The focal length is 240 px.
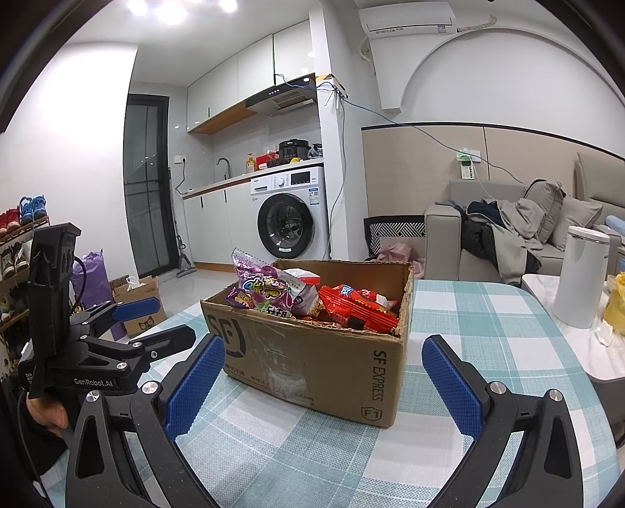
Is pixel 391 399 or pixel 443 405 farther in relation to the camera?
pixel 443 405

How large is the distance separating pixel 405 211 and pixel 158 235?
2529mm

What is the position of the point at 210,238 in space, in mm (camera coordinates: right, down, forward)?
(-1183, -339, 2318)

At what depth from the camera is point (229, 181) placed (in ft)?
6.39

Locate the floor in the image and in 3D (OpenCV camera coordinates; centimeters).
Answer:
(185,288), at (-129.8, 17.2, 200.1)

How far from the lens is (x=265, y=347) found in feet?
0.64

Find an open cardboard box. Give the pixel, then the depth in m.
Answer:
(312,351), 0.171 m

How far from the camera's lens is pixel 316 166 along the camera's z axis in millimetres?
1544

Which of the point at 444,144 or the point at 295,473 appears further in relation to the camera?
the point at 444,144

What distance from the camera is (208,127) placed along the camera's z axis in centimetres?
217.5

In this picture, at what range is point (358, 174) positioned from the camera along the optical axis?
174.5 cm

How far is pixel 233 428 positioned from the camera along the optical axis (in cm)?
17.8

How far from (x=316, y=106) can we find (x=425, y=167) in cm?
116.2

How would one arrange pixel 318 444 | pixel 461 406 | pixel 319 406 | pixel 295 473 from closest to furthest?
pixel 461 406
pixel 295 473
pixel 318 444
pixel 319 406

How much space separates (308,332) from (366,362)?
0.149 ft

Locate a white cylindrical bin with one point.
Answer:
(582,273)

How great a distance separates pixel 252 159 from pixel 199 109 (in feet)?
3.00

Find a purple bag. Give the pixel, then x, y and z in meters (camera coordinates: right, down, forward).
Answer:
(261, 289), at (-0.058, 0.018, 0.223)

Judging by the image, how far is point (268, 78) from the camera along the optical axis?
5.038 ft

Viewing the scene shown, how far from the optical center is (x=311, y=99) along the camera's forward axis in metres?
1.83

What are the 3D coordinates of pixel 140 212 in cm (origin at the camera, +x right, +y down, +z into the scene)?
(-191.5, -61.3, 193.0)
